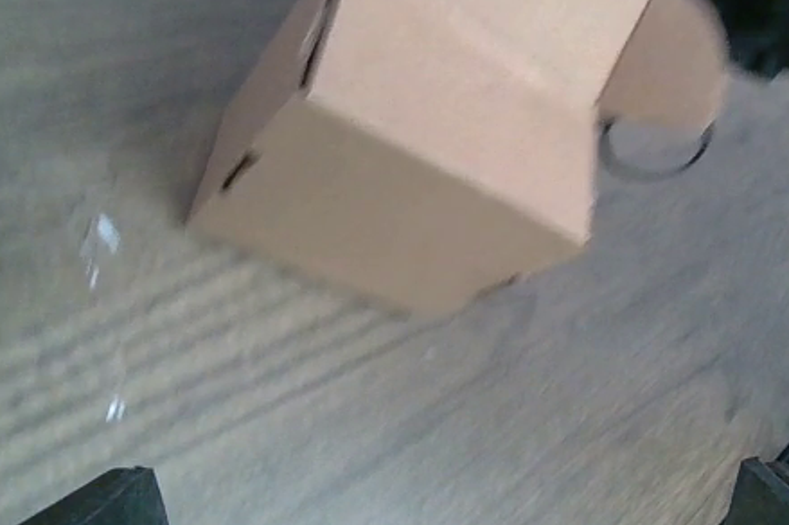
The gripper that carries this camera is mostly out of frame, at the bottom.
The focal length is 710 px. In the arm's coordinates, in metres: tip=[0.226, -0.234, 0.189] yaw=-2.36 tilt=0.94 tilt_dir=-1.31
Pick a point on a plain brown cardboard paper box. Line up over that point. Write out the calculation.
Plain brown cardboard paper box: at (407, 151)
Spot straight below the gripper: (144, 500)
Gap right in the picture ≈ 0.038 m
Gap up in the picture ≈ 0.096 m
Picture right, in the arm's axes = (cos(yaw), sin(yaw)) = (cos(-2.36), sin(-2.36)) = (-0.710, -0.704)
Picture up, in the arm's axes = (-sin(yaw), cos(yaw)) = (0.704, -0.710)
Move = gap right * picture right + gap up * picture up = 0.038 * (-0.710, -0.704) + 0.096 * (0.704, -0.710) = (0.041, -0.095) m
New position = tip + move = (0.226, -0.234) + (0.041, -0.095) = (0.267, -0.329) m
Distance to move = sqrt(0.041^2 + (-0.095)^2) = 0.103 m
Lined up already (within 0.02 m)? 0.103 >= 0.02, so no
